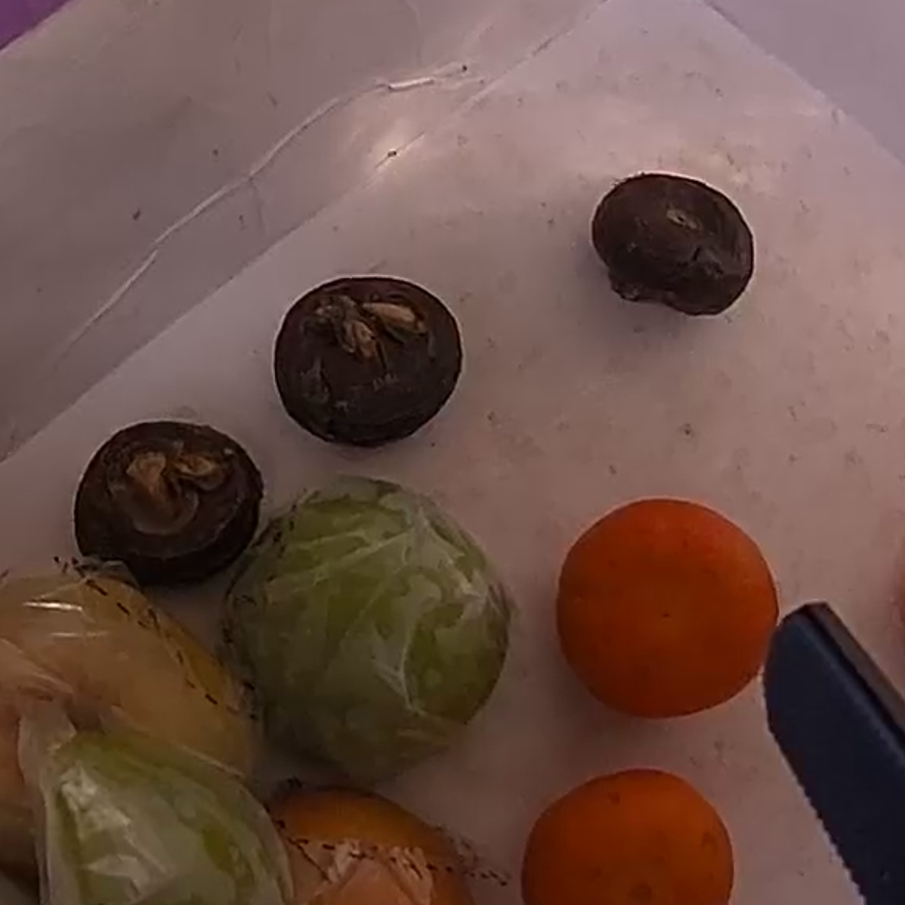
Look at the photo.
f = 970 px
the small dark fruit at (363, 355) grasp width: 4.2 cm
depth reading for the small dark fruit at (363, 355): 21.0 cm
